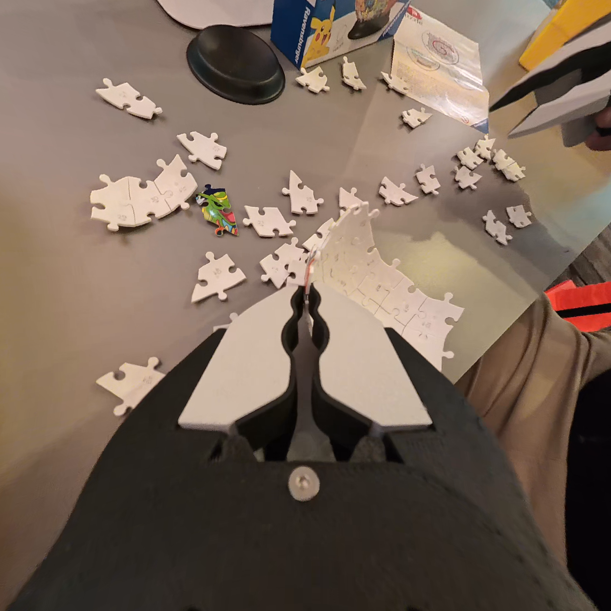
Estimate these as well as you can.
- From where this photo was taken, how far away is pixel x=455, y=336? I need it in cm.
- About 22.7 centimetres.
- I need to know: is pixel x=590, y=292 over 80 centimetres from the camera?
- Yes.
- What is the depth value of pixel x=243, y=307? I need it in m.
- About 0.182 metres.
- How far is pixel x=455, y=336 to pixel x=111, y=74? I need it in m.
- About 0.361 metres.
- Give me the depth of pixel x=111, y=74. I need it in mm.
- About 207 millimetres.
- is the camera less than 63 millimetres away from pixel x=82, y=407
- No.
